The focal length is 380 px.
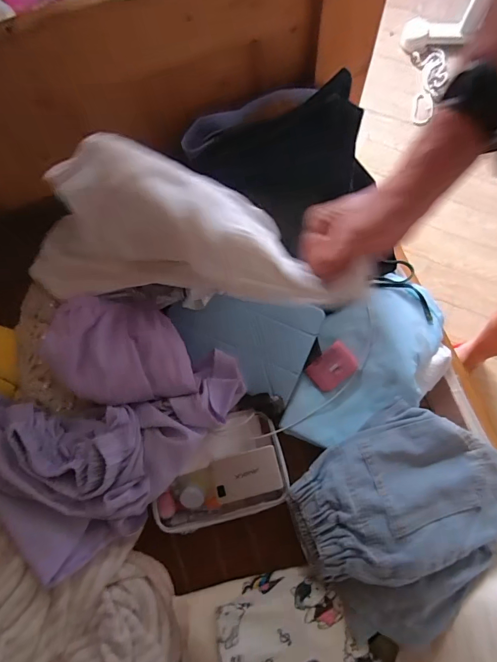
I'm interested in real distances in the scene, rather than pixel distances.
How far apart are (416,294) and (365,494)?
34.9cm

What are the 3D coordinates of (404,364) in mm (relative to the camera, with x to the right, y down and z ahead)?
(241, 54, 568)

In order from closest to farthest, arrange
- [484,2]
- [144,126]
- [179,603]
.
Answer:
[179,603], [144,126], [484,2]

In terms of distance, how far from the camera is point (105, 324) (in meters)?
0.586

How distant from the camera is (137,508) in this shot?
0.563 meters

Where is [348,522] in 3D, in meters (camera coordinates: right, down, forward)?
(0.141, 0.270, 0.502)

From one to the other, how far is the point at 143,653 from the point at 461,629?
0.460 metres

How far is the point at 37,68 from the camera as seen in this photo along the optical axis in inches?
19.84

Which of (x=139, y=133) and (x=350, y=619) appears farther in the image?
(x=139, y=133)

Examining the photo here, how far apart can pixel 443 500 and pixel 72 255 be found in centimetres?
67.7

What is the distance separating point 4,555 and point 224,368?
43.4 centimetres

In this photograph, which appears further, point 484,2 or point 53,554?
point 484,2

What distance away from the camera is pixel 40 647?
519 mm

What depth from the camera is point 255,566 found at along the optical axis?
576 mm

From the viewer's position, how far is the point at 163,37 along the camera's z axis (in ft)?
1.695

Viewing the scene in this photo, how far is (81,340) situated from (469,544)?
0.631 metres

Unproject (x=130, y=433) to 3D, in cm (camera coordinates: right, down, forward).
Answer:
(-17.8, 15.8, 56.7)

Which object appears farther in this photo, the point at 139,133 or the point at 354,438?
the point at 139,133

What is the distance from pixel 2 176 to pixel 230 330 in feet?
1.389

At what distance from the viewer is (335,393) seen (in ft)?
1.991

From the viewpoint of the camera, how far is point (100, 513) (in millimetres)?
551

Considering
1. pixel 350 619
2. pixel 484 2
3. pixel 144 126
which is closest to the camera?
pixel 350 619

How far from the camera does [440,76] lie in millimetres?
1277
